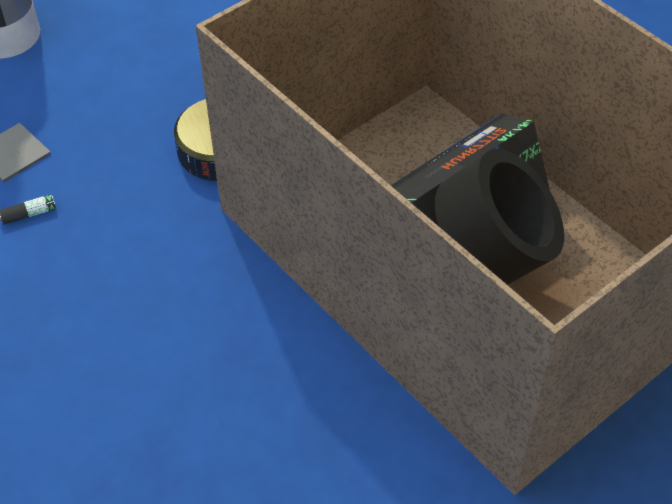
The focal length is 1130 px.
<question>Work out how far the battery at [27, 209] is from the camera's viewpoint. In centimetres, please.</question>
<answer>104.0</answer>
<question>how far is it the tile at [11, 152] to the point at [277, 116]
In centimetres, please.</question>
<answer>36.6</answer>
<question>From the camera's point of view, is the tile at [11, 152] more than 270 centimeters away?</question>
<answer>No.</answer>
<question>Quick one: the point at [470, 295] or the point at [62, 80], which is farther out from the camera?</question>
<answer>point at [62, 80]</answer>
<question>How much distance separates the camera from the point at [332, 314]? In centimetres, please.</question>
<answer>97.1</answer>
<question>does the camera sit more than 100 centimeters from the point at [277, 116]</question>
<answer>No.</answer>
